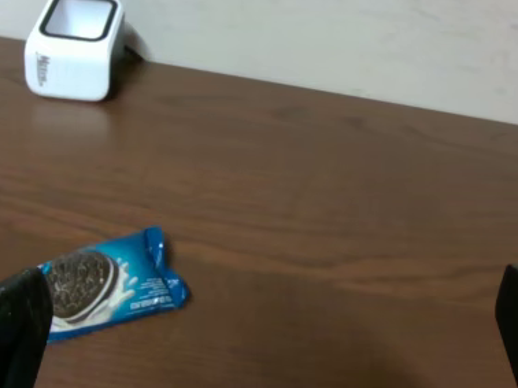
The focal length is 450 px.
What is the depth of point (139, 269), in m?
0.268
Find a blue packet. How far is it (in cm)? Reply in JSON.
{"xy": [114, 284], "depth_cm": 25.5}
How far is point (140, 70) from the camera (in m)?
0.581
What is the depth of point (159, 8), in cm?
57.5
